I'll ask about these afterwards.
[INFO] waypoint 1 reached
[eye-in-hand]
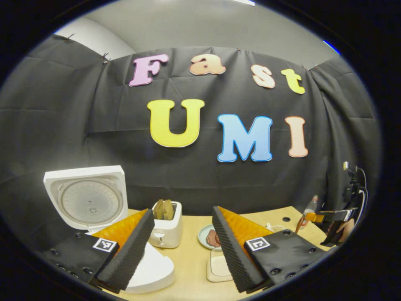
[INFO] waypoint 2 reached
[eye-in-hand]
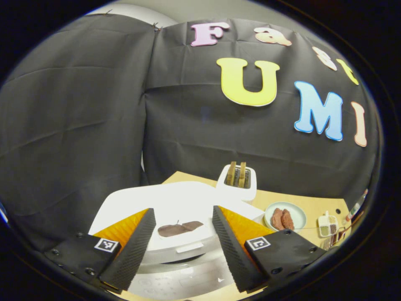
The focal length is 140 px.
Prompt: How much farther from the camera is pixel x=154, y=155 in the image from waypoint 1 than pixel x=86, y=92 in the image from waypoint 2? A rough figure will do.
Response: 35cm

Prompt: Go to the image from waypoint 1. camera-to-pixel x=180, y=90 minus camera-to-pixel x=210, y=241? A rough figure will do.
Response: Approx. 31cm

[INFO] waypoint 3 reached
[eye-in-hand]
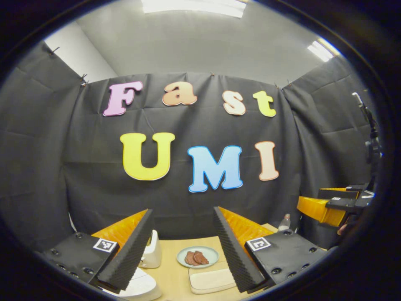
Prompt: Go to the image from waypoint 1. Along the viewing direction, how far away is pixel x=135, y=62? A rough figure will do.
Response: Approx. 77cm

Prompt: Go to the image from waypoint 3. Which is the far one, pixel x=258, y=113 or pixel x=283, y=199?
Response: Pixel x=258, y=113

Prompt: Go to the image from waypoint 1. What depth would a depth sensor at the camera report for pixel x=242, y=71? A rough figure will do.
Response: Approx. 76cm

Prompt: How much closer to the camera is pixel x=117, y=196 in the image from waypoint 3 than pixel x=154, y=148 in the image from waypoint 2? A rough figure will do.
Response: 24cm

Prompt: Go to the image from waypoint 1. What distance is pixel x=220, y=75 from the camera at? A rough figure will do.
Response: Approx. 77cm

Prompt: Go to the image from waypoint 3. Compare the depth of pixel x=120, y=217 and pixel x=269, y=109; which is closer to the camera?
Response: Pixel x=120, y=217

